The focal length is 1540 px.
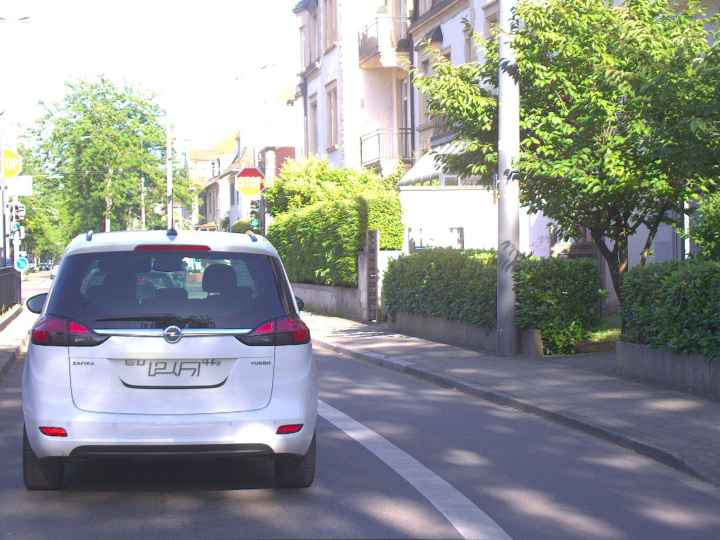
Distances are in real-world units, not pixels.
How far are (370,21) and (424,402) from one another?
37.9 meters

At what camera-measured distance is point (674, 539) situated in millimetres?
8188

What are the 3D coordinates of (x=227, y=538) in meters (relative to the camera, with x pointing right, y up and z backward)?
(-0.72, -1.44, -8.31)

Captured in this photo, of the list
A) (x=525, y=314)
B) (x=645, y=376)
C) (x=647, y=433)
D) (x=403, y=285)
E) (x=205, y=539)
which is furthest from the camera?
(x=403, y=285)

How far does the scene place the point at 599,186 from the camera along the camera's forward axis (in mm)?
20161

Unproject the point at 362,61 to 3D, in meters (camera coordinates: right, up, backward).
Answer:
(0.09, 7.03, -52.44)

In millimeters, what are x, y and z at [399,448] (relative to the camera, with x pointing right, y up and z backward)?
(310, -1384, -12032)

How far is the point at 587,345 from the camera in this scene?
65.6 ft

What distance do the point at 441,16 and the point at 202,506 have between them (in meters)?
38.7

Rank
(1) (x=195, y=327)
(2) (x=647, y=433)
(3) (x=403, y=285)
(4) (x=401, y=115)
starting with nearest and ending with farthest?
(1) (x=195, y=327)
(2) (x=647, y=433)
(3) (x=403, y=285)
(4) (x=401, y=115)

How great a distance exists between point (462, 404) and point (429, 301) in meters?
10.6

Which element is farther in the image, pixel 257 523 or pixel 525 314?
pixel 525 314

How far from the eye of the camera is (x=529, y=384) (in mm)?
16846

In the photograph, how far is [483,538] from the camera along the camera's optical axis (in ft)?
27.1

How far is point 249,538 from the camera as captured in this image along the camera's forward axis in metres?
8.13

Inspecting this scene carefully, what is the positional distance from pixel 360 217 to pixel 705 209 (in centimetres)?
982

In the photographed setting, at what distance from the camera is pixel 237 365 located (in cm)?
880

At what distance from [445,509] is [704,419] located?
4.62 m

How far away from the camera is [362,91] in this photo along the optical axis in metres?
52.5

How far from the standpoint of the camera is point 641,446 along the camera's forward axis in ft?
38.9

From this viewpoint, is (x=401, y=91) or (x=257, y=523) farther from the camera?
(x=401, y=91)

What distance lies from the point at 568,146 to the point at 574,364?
3.22 m

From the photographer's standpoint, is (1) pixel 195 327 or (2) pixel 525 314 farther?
(2) pixel 525 314
